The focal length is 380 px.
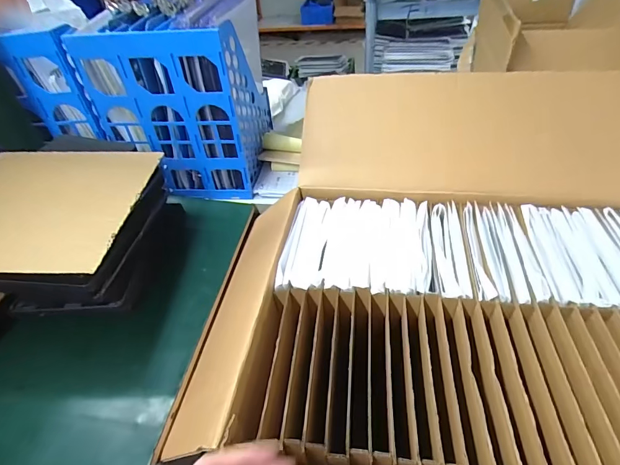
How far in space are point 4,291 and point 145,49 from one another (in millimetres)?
416

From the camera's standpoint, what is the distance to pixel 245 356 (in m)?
0.45

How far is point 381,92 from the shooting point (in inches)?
28.10

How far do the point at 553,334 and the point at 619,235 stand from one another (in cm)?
22.0

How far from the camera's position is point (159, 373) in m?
0.50

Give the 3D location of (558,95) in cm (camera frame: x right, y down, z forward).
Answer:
(43.7, -24.1, 66.2)

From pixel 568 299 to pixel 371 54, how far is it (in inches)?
56.16

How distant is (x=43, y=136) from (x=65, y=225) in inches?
9.62

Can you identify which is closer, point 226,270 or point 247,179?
point 226,270

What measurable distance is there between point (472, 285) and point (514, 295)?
0.05 metres

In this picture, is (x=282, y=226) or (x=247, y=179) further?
(x=247, y=179)

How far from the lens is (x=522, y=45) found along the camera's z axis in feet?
2.23

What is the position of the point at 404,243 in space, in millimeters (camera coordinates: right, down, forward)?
(147, 17, 584)

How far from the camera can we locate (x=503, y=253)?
1.806ft

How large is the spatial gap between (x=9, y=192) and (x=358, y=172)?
1.743ft

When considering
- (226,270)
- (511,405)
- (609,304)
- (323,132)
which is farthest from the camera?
(323,132)

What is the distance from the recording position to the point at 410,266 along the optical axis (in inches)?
21.50

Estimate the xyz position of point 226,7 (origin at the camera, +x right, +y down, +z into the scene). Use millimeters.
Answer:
(-131, -353, 591)

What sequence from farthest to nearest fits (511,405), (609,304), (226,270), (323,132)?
1. (323,132)
2. (226,270)
3. (609,304)
4. (511,405)

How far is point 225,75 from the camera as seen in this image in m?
0.60

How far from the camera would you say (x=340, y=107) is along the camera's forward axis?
2.350 ft

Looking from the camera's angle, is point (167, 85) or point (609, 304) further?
point (167, 85)

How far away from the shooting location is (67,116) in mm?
680
